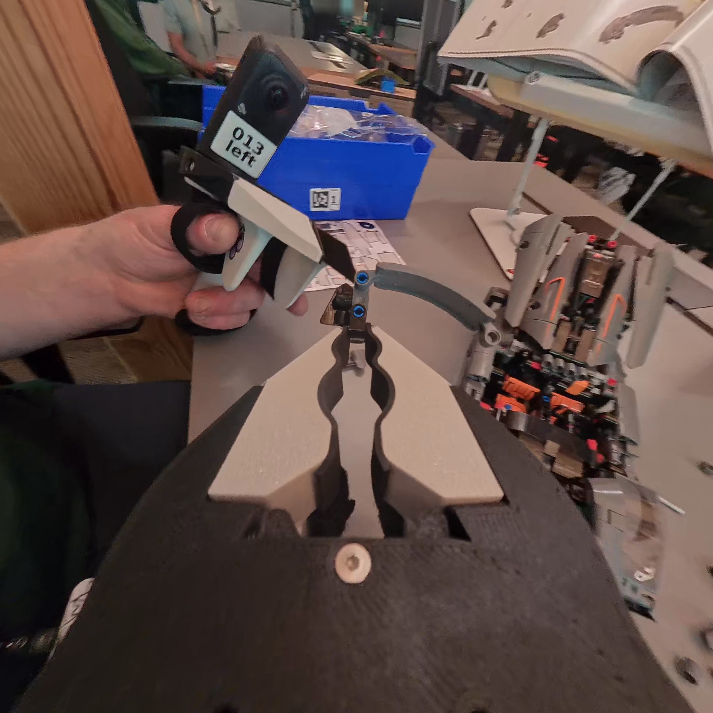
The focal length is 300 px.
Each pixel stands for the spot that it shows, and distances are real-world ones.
Operator: From the spot at pixel (34, 277), how far is the spot at pixel (29, 558)?
Robot: Roughly 193 mm.
Operator: Guess how far the spot at pixel (34, 277) is from the lens.
Robot: Roughly 215 mm.
Operator: Guess how far the spot at pixel (73, 208) is from the lens.
Robot: Roughly 491 mm.
Operator: Estimate how far from the lens the spot at pixel (141, 50) is.
Robot: Roughly 1327 mm.
Operator: Estimate how far from the lens the spot at pixel (447, 499) is.
Robot: Roughly 63 mm.
Operator: Is it more than 400 mm from the camera to the spot at pixel (29, 558)? Answer yes or no.
Robot: No.
